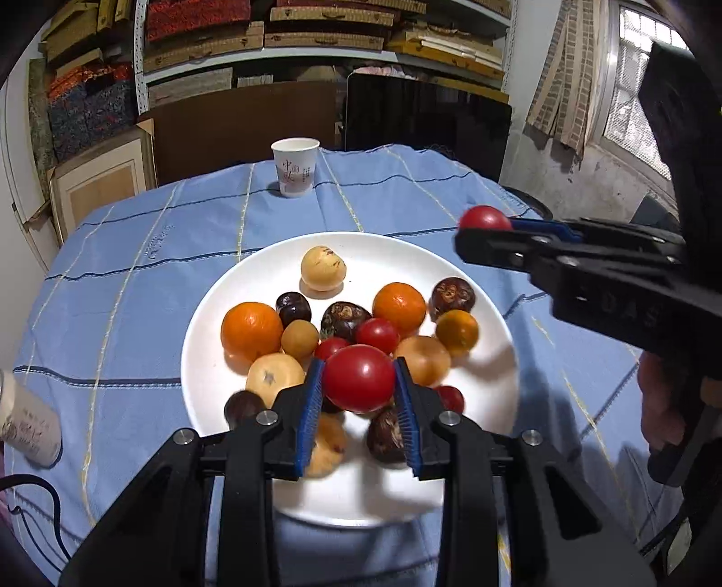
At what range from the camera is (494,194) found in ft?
1.552

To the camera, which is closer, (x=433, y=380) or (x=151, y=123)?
(x=433, y=380)

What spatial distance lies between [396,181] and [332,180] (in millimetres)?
114

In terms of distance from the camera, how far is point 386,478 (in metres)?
0.150

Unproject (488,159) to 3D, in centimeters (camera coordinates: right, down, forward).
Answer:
(78.9, -82.0, 137.0)

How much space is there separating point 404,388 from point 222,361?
0.156 m

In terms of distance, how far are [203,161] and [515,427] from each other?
1.312 m

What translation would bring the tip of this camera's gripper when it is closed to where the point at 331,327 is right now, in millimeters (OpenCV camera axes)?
(-18, -12, 80)

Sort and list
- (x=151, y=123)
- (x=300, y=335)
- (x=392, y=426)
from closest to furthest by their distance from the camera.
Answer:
(x=392, y=426) < (x=300, y=335) < (x=151, y=123)

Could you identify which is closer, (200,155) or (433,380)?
(433,380)

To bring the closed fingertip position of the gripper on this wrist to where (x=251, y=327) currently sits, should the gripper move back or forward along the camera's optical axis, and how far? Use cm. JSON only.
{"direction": "forward", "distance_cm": 4.3}

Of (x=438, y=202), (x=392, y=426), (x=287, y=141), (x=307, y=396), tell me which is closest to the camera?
(x=307, y=396)

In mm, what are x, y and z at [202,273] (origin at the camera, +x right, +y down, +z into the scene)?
(-172, -27, 276)

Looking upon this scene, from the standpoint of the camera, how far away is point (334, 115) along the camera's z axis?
1057 millimetres

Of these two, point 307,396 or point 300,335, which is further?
point 300,335

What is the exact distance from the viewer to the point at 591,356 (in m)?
0.232

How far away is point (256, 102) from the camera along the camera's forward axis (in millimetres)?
906

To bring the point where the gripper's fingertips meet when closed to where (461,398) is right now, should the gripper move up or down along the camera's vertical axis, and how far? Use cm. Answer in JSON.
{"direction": "down", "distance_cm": 3.3}

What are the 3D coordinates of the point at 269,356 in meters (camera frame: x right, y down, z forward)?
(-0.056, 0.038, 0.170)

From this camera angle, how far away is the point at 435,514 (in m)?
0.140

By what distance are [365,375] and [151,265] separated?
0.323 metres

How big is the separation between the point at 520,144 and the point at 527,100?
11.82 inches

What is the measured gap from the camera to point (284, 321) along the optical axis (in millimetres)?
203

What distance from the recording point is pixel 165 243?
0.312m

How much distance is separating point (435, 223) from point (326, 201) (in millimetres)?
167

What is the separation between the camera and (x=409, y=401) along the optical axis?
0.086 meters

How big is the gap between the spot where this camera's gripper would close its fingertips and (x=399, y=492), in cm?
8.9
